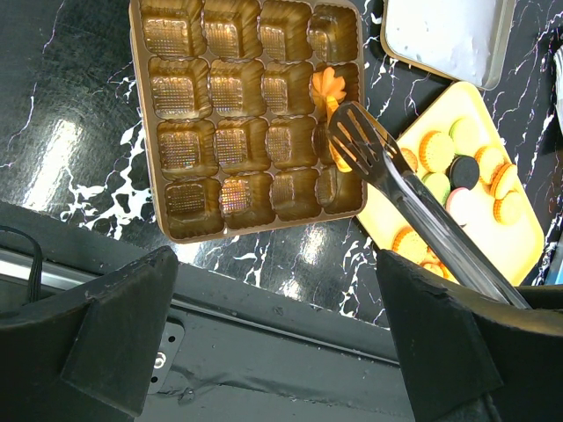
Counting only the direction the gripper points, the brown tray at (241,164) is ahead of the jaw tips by 15 cm.
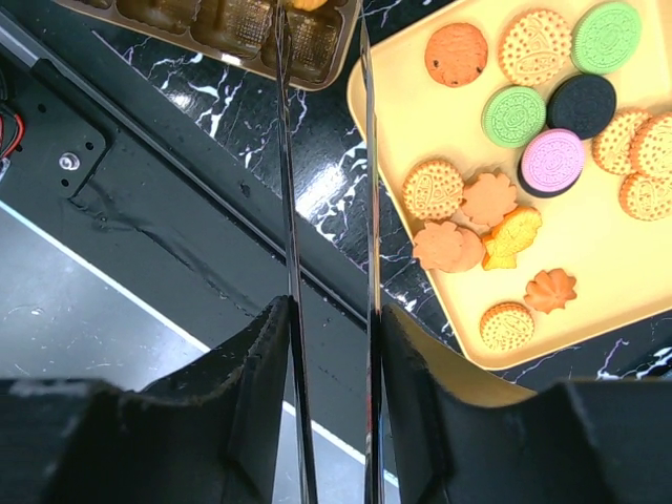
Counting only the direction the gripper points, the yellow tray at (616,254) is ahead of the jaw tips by 15 cm.
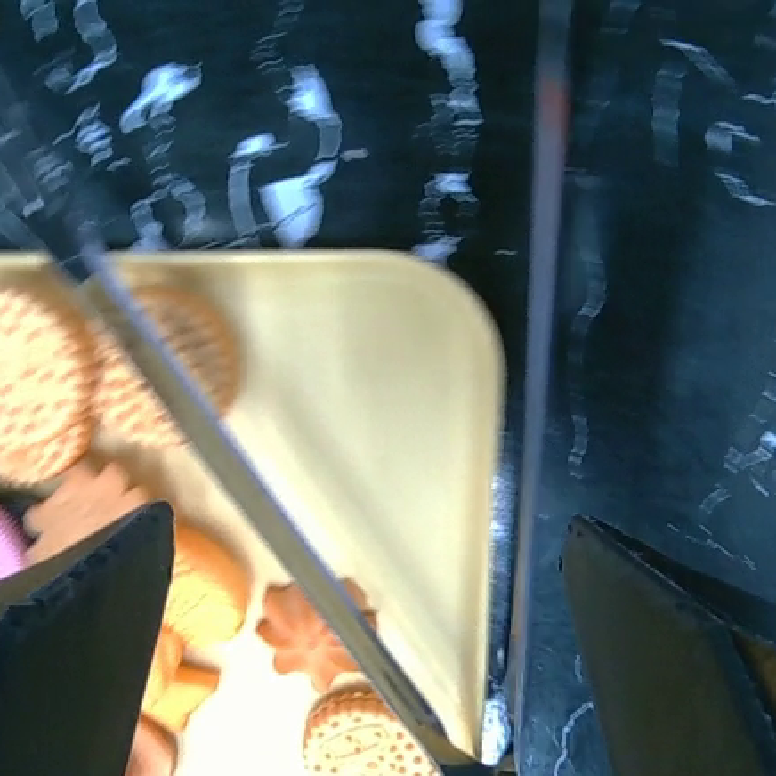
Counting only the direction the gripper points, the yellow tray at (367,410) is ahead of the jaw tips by 6 cm.
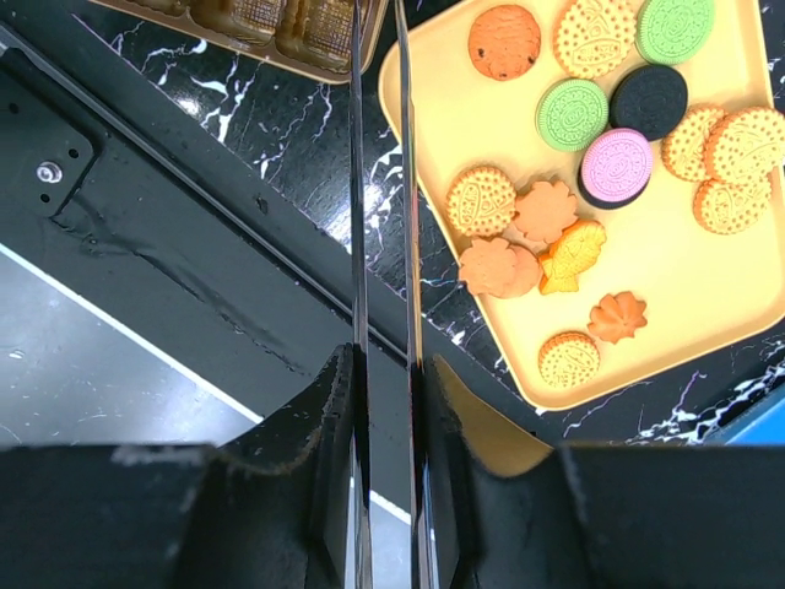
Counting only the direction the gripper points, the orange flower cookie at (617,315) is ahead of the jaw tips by 14 cm.
